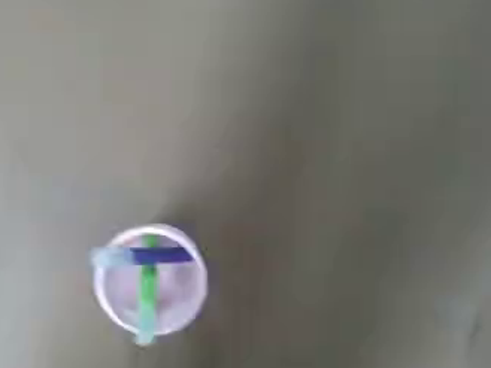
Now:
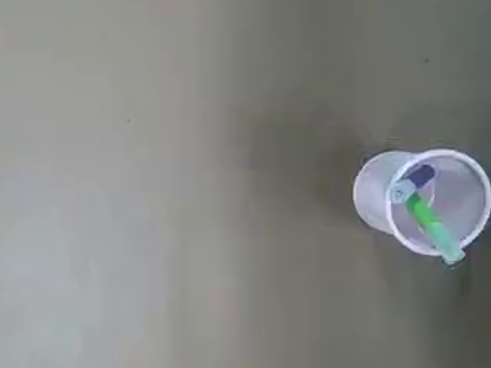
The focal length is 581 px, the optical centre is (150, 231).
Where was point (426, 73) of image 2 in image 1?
[216, 159]
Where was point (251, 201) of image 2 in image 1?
[19, 234]
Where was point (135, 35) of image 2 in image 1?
out of view
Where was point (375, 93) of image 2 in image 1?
[163, 164]
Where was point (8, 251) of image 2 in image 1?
out of view
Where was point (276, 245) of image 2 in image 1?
[33, 283]
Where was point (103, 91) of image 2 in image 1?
out of view
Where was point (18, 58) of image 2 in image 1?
out of view
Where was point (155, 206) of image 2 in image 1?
out of view
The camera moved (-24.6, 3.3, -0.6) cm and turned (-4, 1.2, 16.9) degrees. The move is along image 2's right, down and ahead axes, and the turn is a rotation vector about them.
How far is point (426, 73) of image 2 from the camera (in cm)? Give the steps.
Match in image 1: (216, 159)
Lens distortion: small
With the camera's turn undone = (216, 159) rotated by (4, -1.2, -16.9) degrees = (175, 104)
Disparity in x = 175 - 426 = -251 px
Pixels from centre = 175 - 150 = 25 px
Depth = (focal length × move right - pixels from centre × move ahead) / disparity = (581 × (-24.6) - 25 × (-0.6)) / (-251) = (-14292.6 - (-15)) / (-251) = -14277.6 / (-251) = 56.9 cm
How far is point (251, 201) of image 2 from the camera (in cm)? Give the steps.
Match in image 1: (19, 234)
Lens distortion: small
With the camera's turn undone = (19, 234) rotated by (4, -1.2, -16.9) degrees = (7, 234)
Disparity in x = 7 - 251 = -244 px
Pixels from centre = 7 - 150 = -143 px
Depth = (focal length × move right - pixels from centre × move ahead) / disparity = (581 × (-24.6) - (-143) × (-0.6)) / (-244) = (-14292.6 - 85.8) / (-244) = -14378.4 / (-244) = 58.9 cm
